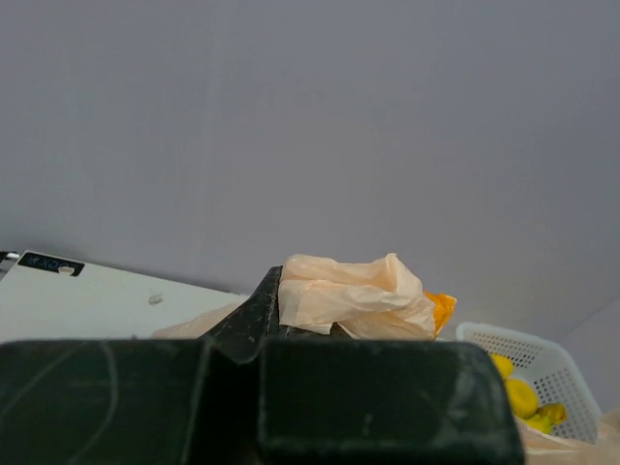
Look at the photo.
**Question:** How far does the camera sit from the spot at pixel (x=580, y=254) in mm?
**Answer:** 674 mm

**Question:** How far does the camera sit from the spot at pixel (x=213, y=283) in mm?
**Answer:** 782 mm

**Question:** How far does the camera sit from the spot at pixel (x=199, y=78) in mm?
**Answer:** 495 mm

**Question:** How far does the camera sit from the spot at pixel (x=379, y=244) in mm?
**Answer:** 684 mm

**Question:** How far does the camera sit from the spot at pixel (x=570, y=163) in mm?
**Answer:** 555 mm

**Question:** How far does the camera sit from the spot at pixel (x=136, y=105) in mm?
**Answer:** 522 mm

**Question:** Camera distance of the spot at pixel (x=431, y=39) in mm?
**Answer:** 452 mm

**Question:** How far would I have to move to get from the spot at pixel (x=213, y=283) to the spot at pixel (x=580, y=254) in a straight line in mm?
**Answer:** 693 mm

